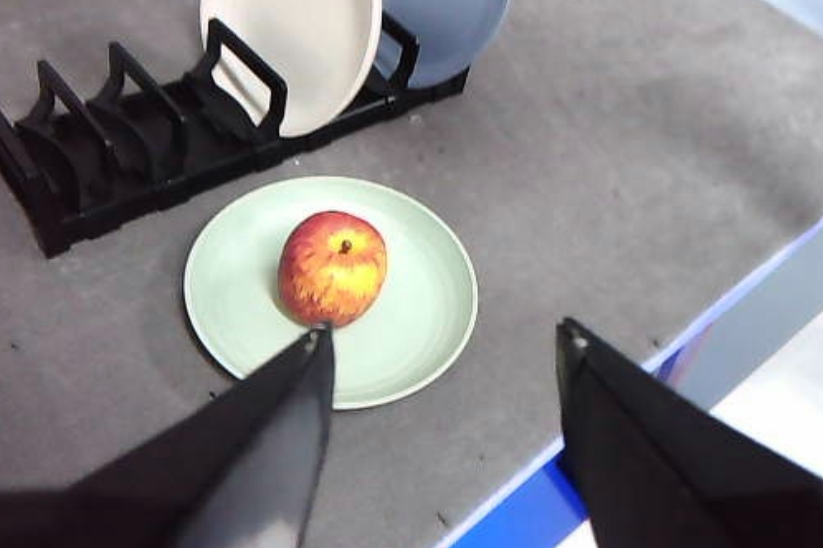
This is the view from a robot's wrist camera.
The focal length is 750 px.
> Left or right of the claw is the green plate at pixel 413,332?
Left.
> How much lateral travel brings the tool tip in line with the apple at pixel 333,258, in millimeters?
Left: 72 millimeters.
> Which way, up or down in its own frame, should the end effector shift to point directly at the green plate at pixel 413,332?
Down.
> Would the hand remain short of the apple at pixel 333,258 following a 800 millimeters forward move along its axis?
No.
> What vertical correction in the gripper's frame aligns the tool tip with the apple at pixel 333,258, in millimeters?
Down: 134 millimeters.
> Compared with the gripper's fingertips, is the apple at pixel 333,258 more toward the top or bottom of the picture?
Top.
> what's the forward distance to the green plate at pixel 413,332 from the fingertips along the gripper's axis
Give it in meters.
0.342 meters.
